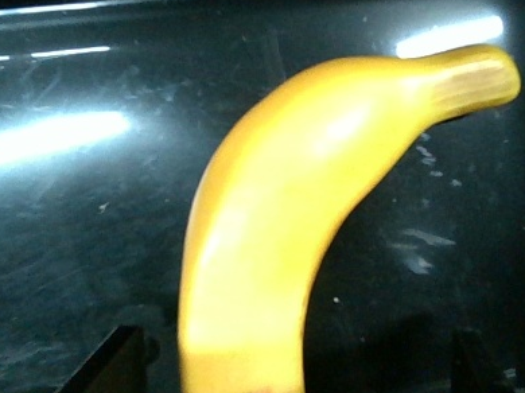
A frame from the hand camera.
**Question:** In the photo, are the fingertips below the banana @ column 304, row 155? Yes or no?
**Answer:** Yes

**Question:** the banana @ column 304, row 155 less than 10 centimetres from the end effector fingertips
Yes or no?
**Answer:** Yes

